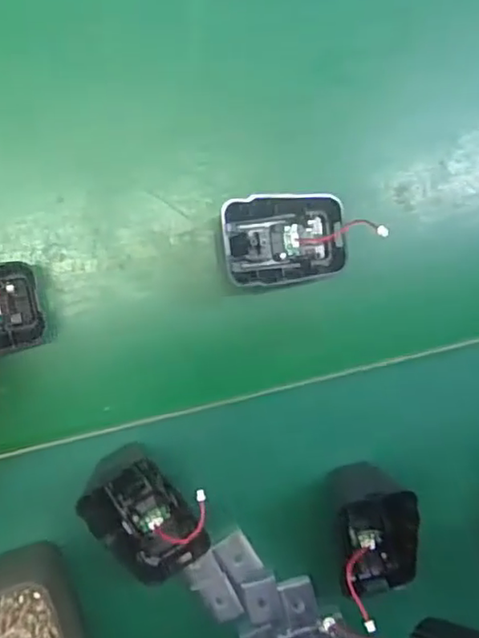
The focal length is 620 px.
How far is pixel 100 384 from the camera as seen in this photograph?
0.345 m

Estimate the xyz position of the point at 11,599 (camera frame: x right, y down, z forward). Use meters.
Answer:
(-0.120, 0.148, 0.331)

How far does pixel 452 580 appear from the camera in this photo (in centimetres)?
37.0

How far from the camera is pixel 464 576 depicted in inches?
14.58

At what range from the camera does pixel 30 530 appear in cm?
34.6

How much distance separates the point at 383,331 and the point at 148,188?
16.6 centimetres

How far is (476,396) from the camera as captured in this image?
1.294 ft

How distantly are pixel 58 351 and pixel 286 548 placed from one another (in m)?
0.172

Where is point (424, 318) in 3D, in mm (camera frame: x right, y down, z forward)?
(116, -1, 392)

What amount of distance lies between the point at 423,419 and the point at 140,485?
0.180m

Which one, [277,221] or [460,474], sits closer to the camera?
[277,221]

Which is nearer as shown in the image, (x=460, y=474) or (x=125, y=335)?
(x=125, y=335)

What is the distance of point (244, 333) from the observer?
356mm

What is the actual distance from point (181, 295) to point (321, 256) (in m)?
0.080

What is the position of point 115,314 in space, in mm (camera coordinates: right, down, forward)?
(-69, -3, 342)

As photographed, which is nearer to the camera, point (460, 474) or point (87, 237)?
point (87, 237)

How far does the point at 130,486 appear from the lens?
33.1 cm

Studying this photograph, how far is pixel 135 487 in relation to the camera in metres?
0.331

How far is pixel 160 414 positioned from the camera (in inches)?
13.76

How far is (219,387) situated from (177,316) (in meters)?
0.047

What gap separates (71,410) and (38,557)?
0.258 ft
